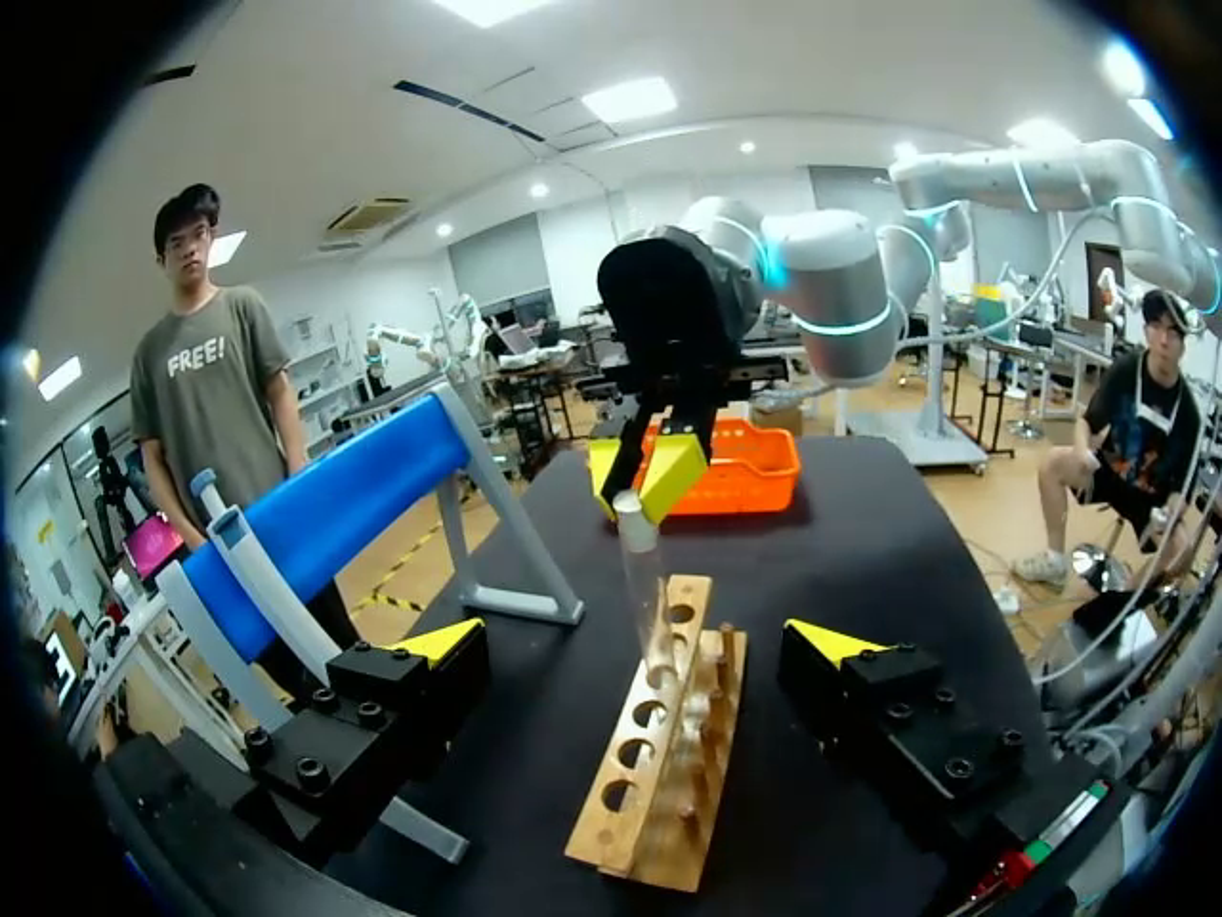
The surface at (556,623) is 0 centimeters above the tabletop.
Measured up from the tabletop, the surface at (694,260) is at 33 centimeters.
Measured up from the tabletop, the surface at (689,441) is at 24 centimeters.
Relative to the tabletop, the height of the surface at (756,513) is 0 centimeters.
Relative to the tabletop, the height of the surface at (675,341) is 28 centimeters.
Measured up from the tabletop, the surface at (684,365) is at 27 centimeters.
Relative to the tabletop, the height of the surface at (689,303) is 30 centimeters.
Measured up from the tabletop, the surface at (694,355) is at 27 centimeters.
